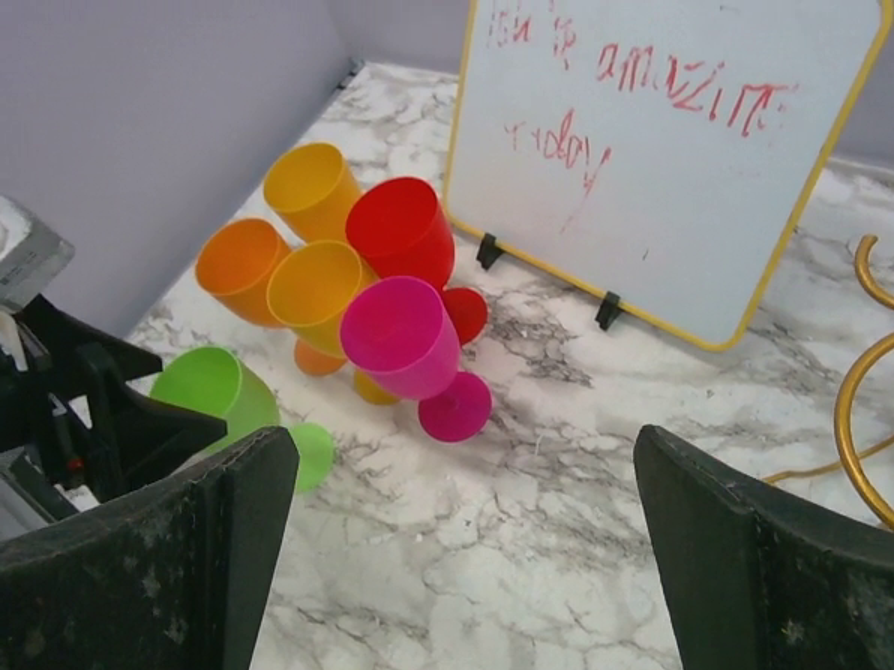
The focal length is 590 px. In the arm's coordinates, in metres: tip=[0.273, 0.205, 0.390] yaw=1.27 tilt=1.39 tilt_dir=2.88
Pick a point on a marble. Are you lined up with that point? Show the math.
Marble: pixel (474, 577)
Where the gripper would land if it went straight down: (590, 615)
Error right in the image ≈ -0.094 m
Error up in the image ≈ 0.034 m
Image right, in the arm's axes = (cos(yaw), sin(yaw)) = (cos(1.27), sin(1.27)) = (0.296, 0.955)
Image up, in the arm's axes = (-sin(yaw), cos(yaw)) = (-0.955, 0.296)
Move = error right · image right + error up · image up = -0.094 · (0.296, 0.955) + 0.034 · (-0.955, 0.296) = (-0.060, -0.080) m
Target = tip + move = (0.273, 0.205) + (-0.060, -0.080) = (0.213, 0.125) m
Length of the move = √((-0.060)² + (-0.080)²) = 0.100 m
Lined up (within 0.02 m)? 0.100 ≥ 0.02, so no
